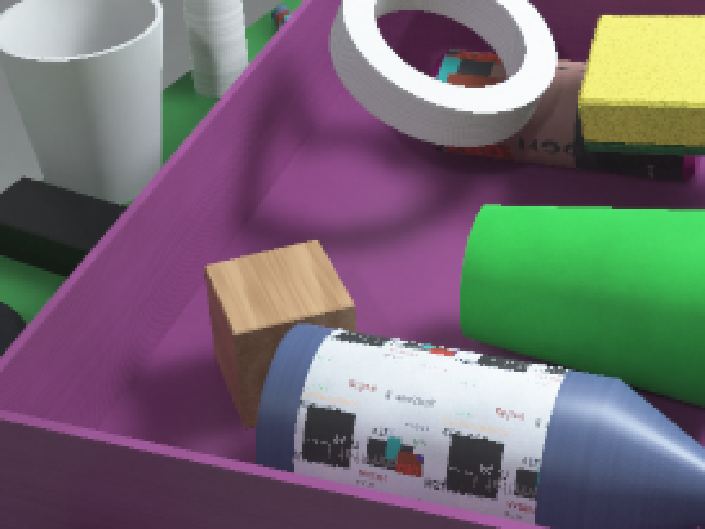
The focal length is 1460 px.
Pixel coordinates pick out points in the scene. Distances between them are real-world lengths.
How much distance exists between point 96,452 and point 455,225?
271 millimetres

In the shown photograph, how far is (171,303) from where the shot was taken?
25.88 inches

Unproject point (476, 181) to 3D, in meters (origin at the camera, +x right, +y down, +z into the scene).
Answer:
(0.063, -0.042, 0.746)

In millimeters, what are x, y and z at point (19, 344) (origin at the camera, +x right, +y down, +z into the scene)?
(-123, 30, 538)

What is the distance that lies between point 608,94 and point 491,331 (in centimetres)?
14.0

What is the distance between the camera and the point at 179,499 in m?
0.49

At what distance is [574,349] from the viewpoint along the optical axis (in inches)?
22.79

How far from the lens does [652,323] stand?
1.830 ft

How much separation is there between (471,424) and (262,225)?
0.24 metres

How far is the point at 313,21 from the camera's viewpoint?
0.78 meters

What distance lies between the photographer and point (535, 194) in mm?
733

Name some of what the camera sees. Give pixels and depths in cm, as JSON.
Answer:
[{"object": "cup", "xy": [615, 292], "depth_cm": 56.3}, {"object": "bottle", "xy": [497, 439], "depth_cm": 50.4}]

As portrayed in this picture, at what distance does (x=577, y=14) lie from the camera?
0.78m

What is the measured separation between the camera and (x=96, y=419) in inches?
23.79
